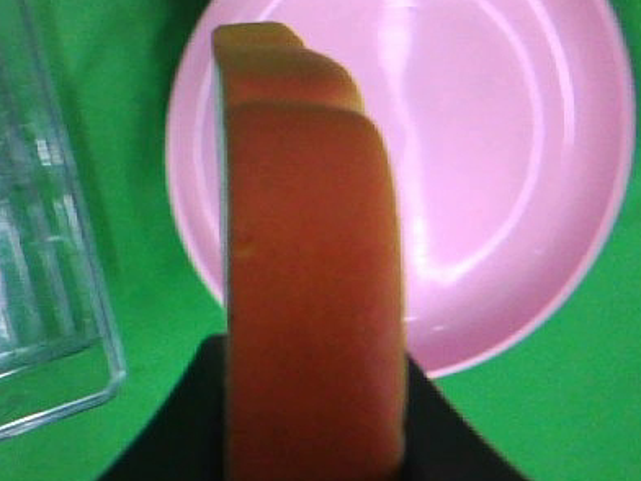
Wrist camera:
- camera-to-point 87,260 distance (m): 0.331
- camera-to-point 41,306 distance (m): 0.330
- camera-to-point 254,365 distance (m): 0.080
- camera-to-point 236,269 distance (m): 0.081
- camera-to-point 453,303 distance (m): 0.383
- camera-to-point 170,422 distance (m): 0.092
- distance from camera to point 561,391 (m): 0.424
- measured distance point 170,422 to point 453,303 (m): 0.302
